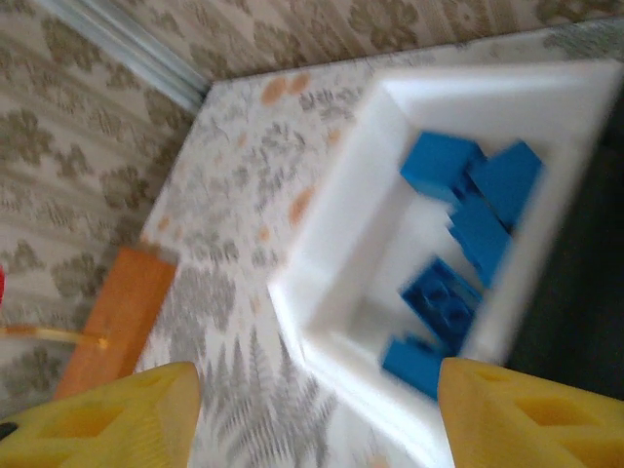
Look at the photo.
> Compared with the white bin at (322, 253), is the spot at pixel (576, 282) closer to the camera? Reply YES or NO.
YES
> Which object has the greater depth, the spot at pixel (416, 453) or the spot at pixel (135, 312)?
Between the spot at pixel (416, 453) and the spot at pixel (135, 312), the greater distance from the camera belongs to the spot at pixel (135, 312).
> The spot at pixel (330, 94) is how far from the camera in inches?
The distance from the camera to the spot at pixel (330, 94) comes out to 14.6 inches.
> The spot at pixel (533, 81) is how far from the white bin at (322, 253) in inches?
The distance separating the white bin at (322, 253) and the spot at pixel (533, 81) is roughly 5.2 inches.
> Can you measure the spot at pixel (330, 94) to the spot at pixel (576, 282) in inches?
Measured in 3D, the distance from the spot at pixel (330, 94) to the spot at pixel (576, 282) is 11.6 inches.
